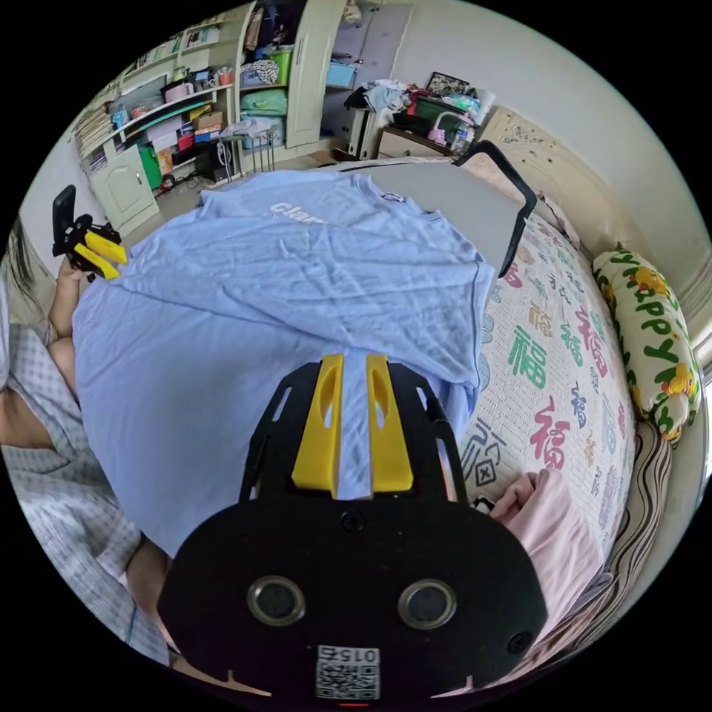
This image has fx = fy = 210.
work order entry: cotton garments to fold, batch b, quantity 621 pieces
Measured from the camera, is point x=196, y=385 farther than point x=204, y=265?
no

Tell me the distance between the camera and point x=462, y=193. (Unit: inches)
The depth of point x=462, y=193 is 22.7 in.

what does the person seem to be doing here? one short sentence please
they seem to be handling or folding a garment with hand-held grippers.

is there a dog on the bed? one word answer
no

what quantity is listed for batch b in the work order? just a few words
621 pieces

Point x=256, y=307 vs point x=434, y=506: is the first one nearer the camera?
no

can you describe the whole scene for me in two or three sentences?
it's a fisheye view of a bedroom, with a light blue shirt spread out in front of a black gripper with yellow jaws. someone in checkered clothing sits on the left holding another yellow-jawed gripper, and a bed with a colorful character-print cover is on the right. shelves and cabinets full of stuff line the back of the room.

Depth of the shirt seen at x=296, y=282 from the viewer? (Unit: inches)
From the viewpoint of this photo, the shirt seen at x=296, y=282 is 10.2 in away.

